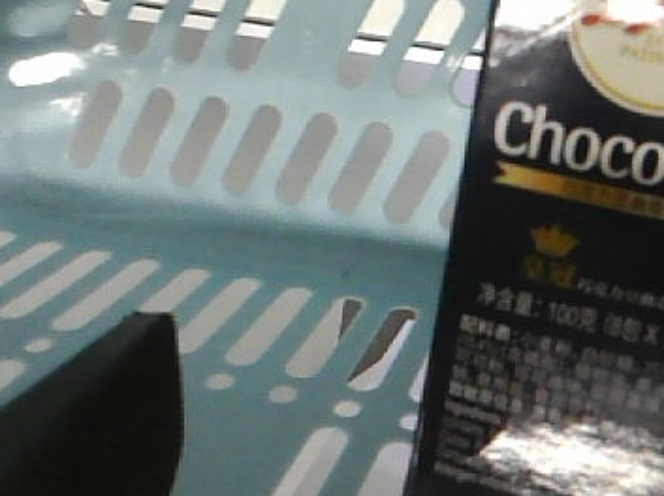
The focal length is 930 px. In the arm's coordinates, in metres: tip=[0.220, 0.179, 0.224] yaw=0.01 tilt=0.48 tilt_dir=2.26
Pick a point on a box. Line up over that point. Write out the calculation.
Box: pixel (659, 235)
Spot straight below the gripper: (473, 380)
Gap right in the image ≈ 0.024 m
Gap up in the image ≈ 0.021 m
Image right, in the arm's axes = (cos(yaw), sin(yaw)) = (cos(0.01), sin(0.01)) = (1.000, 0.010)
Image up, in the arm's axes = (-sin(yaw), cos(yaw)) = (-0.010, 1.000)
Move = gap right × image right + gap up × image up = 0.024 × (1.000, 0.010) + 0.021 × (-0.010, 1.000) = (0.024, 0.021) m
Goal = tip + move = (0.220, 0.179) + (0.024, 0.021) = (0.244, 0.200) m
Length of the move = √(0.024² + 0.021²) = 0.032 m
Lined up already (within 0.02 m)? 0.032 ≥ 0.02, so no
